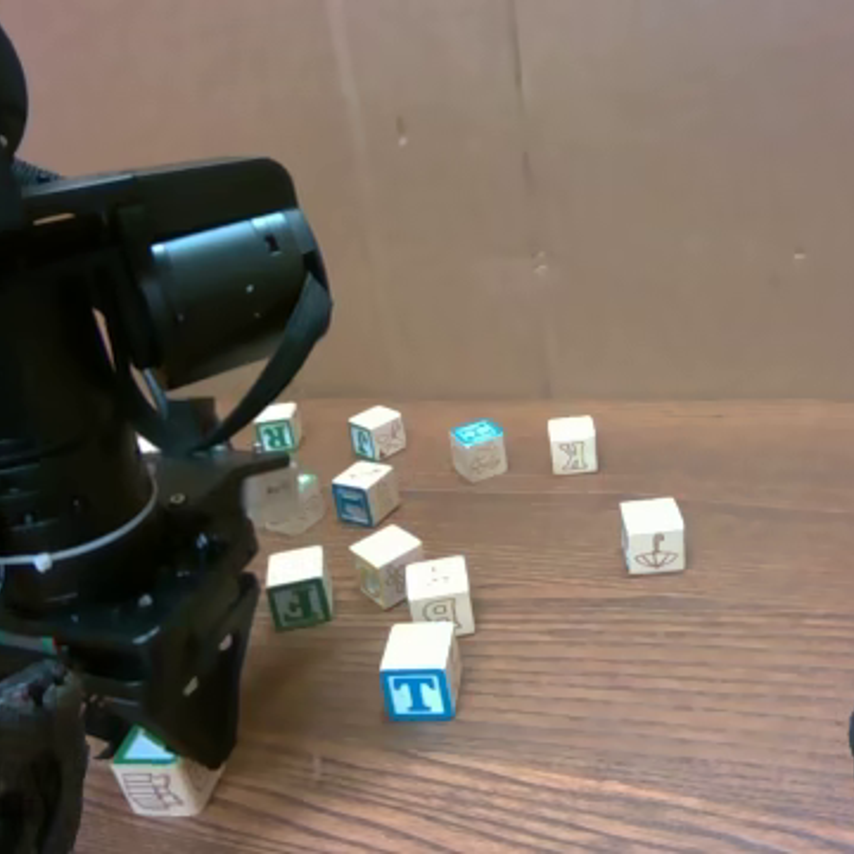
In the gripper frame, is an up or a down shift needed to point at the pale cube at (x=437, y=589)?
down
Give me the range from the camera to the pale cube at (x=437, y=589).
15.0 in
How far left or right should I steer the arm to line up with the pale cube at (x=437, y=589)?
left: 1.0 in
